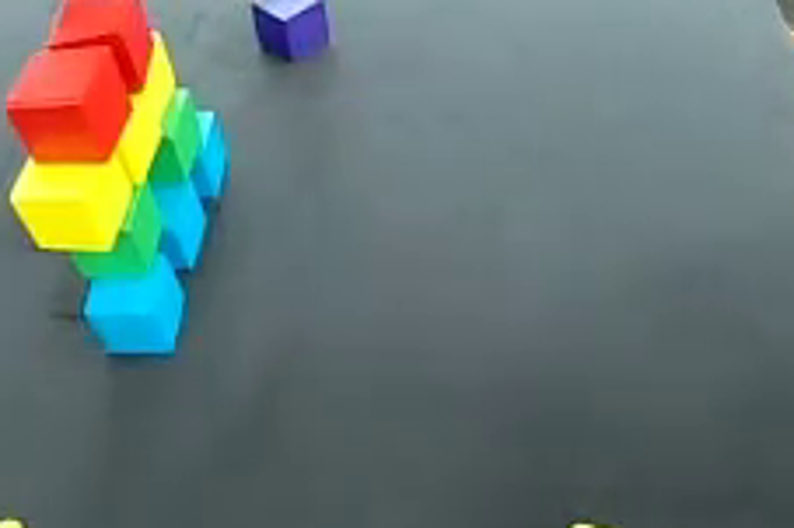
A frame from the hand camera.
If a box is put right beside the yellow cube at (75, 208) on its left-hand side in the picture, is it horizontally closer to the purple cube at (295, 15) than the yellow cube at (75, 208) is?
A: no
B: yes
Answer: A
Is the red cube at (68, 96)'s pixel x-coordinate greater than half the image width?
A: yes
B: no
Answer: B
If the photo were rotated 180 degrees, which side would the red cube at (68, 96) end up on, left or right?
A: right
B: left
Answer: A
If x were measured leftward from the right edge, which of the yellow cube at (75, 208) and the image centre would have the higher x, the centre or the object?
A: the object
B: the centre
Answer: A
